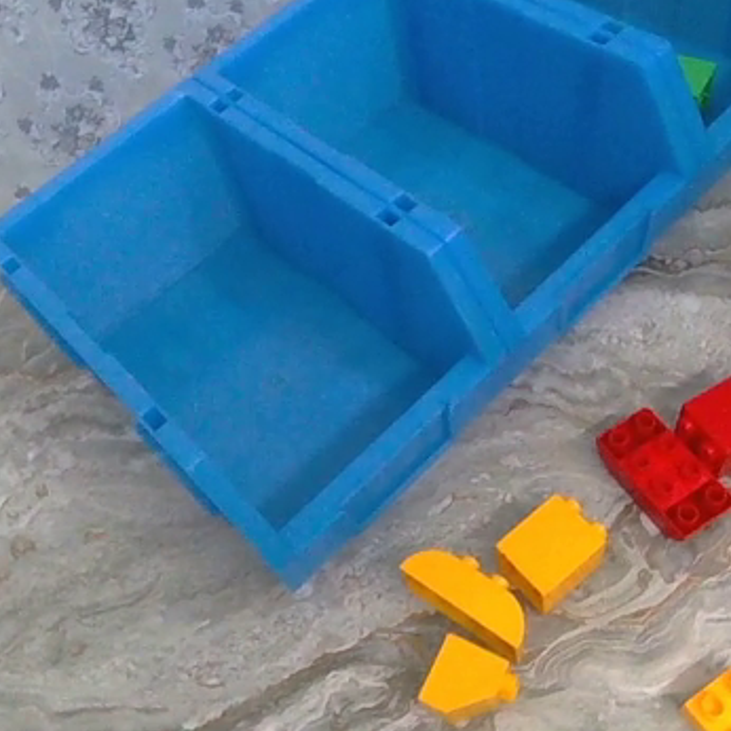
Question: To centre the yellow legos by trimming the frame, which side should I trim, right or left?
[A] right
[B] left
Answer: [B]

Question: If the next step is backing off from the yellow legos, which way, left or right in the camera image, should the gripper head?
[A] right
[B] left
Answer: [B]

